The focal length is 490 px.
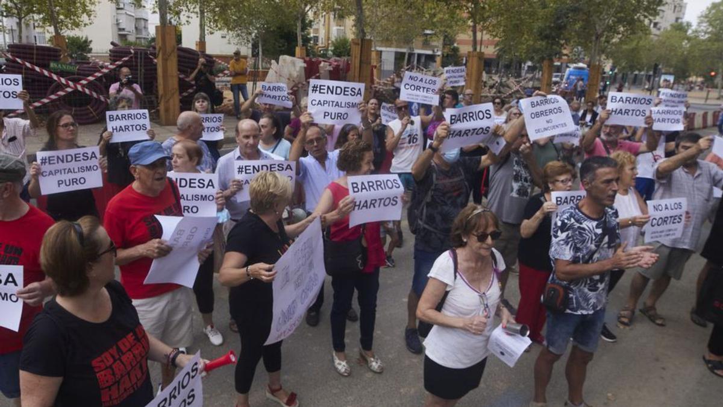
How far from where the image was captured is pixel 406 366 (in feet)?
13.8

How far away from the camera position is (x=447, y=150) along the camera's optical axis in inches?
169

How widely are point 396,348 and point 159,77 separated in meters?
12.2

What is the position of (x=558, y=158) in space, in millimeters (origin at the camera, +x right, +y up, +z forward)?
(2174, 498, 5418)

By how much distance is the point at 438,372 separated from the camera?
2.95 m

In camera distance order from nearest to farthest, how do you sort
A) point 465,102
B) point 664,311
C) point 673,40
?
point 664,311 < point 465,102 < point 673,40

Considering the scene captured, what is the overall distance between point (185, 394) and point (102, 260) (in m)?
0.64

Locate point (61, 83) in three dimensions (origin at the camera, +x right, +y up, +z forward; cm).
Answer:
(-751, 300, 1230)

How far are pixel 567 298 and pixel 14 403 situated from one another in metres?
3.47

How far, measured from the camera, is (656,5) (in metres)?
26.8

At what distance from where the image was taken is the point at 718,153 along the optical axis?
5.24 metres

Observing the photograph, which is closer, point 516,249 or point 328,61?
point 516,249

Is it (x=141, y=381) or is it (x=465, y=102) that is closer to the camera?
(x=141, y=381)

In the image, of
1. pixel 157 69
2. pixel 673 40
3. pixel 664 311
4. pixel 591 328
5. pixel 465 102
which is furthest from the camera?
pixel 673 40

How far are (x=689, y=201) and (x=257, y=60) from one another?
119 ft

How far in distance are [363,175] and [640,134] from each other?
5.52 metres

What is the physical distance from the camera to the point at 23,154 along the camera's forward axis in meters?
5.12

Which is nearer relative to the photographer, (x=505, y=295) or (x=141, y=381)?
(x=141, y=381)

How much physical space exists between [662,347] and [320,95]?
4.30m

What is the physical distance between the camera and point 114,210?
3.03 meters

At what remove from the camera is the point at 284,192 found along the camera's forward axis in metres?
2.99

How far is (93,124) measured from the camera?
14.0 meters

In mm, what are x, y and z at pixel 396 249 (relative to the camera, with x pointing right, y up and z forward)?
(485, -649, 6883)
